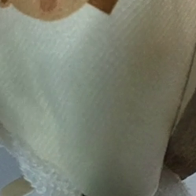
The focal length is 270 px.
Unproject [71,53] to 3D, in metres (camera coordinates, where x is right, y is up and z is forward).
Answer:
(-0.007, 0.011, 0.069)

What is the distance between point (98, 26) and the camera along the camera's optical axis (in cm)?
6.7

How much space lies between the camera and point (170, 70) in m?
0.07

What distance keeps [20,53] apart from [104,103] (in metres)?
0.03

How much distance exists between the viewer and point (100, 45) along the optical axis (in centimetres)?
6.6

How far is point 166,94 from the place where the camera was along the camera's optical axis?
6.6 cm

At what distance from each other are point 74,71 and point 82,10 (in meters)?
0.02

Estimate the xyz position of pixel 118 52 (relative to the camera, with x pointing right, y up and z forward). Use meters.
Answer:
(0.005, 0.011, 0.065)

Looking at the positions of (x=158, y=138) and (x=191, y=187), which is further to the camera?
(x=191, y=187)

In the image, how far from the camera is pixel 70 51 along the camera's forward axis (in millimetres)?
69

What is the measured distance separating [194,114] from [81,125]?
0.095ft

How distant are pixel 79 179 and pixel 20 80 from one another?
32 mm

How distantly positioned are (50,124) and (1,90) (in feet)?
0.06

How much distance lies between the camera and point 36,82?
2.93 inches

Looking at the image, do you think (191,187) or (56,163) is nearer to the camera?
(56,163)

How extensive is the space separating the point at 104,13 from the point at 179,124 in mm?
34

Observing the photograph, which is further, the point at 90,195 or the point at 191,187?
the point at 191,187

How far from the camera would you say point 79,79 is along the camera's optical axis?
69mm

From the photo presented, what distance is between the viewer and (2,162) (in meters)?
0.21

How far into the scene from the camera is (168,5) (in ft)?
0.21

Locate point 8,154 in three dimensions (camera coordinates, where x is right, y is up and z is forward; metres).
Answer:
(-0.075, -0.047, 0.214)
